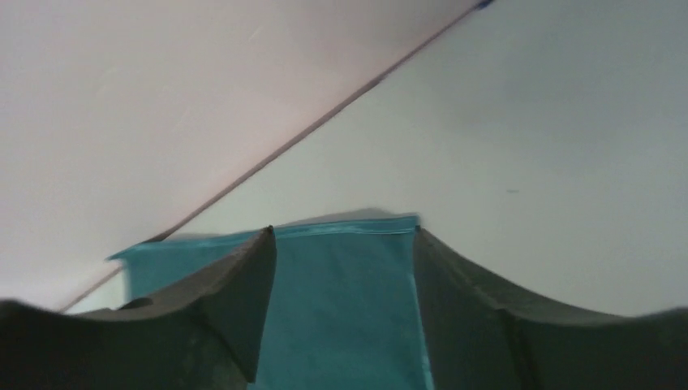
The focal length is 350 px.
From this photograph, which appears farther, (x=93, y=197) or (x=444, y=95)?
(x=93, y=197)

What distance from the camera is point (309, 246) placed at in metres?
0.261

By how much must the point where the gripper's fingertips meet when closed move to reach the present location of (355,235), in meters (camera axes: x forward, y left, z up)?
(0.084, -0.007, -0.010)

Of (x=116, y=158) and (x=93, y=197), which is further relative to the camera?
(x=93, y=197)

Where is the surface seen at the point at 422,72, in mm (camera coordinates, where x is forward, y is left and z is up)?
(202, -44, 71)

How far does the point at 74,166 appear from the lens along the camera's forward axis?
218 millimetres

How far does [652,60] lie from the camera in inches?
5.49

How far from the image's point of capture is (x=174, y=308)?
6.9 centimetres

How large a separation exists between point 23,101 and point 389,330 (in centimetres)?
22.3

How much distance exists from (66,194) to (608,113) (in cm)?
33.1

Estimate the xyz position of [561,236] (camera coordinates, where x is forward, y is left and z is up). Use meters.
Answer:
(0.161, -0.099, -0.019)

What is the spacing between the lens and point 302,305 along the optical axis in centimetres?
26.7

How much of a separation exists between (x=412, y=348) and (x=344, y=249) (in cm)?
7.5

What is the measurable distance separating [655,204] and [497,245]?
0.065 meters

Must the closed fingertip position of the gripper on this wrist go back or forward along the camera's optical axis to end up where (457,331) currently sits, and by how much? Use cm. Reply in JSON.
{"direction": "back", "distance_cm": 5.2}

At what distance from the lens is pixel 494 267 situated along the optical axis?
0.180 m

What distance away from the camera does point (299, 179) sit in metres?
0.267

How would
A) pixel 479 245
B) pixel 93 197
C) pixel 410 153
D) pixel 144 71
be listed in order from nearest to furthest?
pixel 144 71 < pixel 479 245 < pixel 410 153 < pixel 93 197

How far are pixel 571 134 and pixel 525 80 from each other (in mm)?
34

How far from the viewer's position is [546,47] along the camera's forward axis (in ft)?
0.533

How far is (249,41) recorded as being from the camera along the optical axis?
6.44 inches

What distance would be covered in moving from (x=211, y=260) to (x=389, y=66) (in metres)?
0.254

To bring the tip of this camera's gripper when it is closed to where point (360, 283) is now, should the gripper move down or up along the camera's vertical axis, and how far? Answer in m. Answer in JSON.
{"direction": "down", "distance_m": 0.042}

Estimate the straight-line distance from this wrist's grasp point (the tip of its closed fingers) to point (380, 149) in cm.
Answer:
8.8

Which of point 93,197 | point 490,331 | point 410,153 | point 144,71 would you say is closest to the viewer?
point 490,331

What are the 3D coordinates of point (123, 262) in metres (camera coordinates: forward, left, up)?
(0.474, 0.305, -0.092)

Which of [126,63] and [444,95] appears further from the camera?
[444,95]
